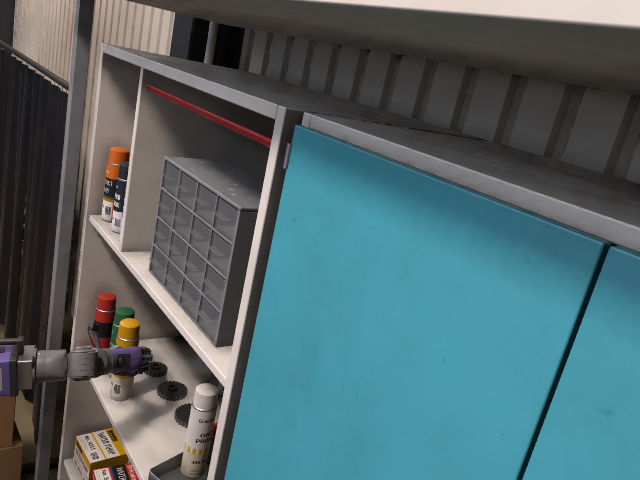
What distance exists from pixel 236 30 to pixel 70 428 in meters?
1.512

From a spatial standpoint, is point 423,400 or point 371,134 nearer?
point 423,400

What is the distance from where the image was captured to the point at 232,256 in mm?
1125

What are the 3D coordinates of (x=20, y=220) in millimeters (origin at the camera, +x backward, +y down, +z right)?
(-3008, -101, -1548)

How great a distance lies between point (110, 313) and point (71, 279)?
2311 millimetres

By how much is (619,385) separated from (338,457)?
0.420m

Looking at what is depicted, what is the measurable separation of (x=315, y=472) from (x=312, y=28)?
73.7 cm

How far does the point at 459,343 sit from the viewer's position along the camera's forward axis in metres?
0.632

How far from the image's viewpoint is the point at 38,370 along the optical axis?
4.330 feet

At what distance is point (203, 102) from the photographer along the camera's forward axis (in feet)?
5.059

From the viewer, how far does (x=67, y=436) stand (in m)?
2.027

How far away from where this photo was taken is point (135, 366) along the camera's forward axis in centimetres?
152.7

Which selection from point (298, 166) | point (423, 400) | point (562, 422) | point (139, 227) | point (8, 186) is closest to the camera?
point (562, 422)

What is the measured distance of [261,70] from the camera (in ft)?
6.435

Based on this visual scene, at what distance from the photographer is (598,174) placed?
0.959 metres

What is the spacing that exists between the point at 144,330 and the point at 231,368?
43.81 inches

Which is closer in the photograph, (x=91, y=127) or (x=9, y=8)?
(x=91, y=127)

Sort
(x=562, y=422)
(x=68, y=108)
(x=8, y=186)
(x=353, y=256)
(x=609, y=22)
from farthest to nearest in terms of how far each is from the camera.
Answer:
(x=8, y=186) → (x=68, y=108) → (x=353, y=256) → (x=562, y=422) → (x=609, y=22)

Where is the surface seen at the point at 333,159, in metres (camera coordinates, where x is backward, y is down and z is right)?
(-0.809, -0.112, 0.019)

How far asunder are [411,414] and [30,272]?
2568 millimetres

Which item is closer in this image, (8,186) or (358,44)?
(358,44)

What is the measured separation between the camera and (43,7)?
182.28 inches

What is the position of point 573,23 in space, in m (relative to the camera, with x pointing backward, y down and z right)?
(-0.368, -0.137, 0.160)
